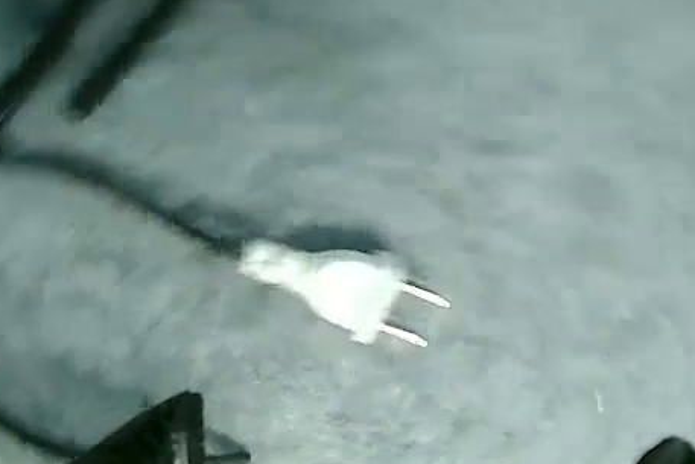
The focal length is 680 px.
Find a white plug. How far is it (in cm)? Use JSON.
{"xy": [333, 283], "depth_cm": 18.0}
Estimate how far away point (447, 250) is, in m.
0.184
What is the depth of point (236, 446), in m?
0.208
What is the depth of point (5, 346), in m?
0.195
